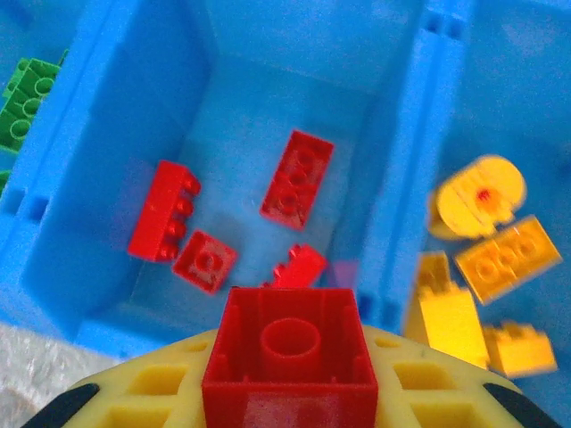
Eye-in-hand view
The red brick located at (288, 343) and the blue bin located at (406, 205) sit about 89 mm from each other.
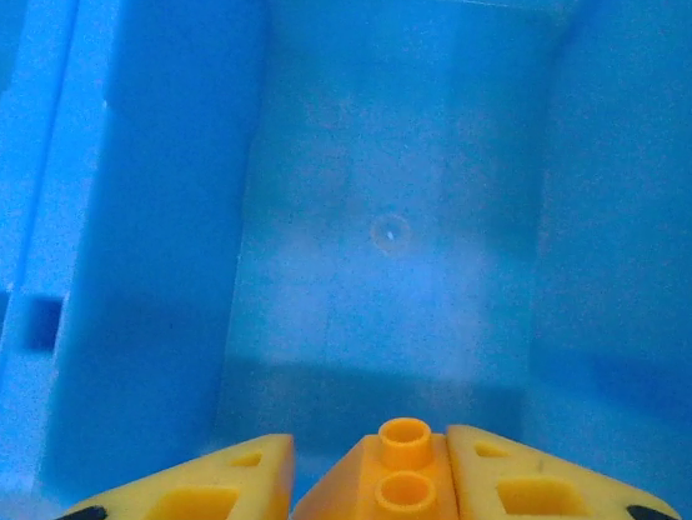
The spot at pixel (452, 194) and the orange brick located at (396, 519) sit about 162 mm from each other.
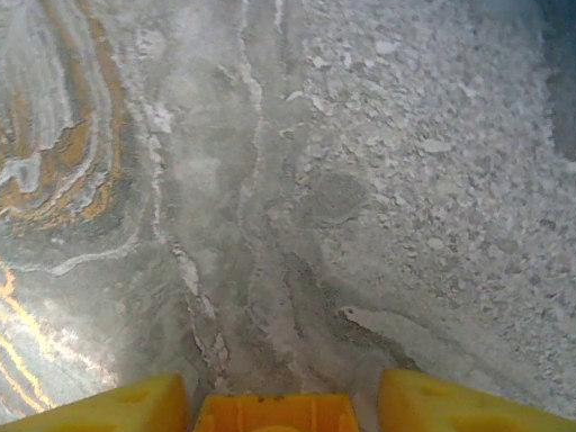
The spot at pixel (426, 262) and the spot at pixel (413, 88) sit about 37 mm from each other.
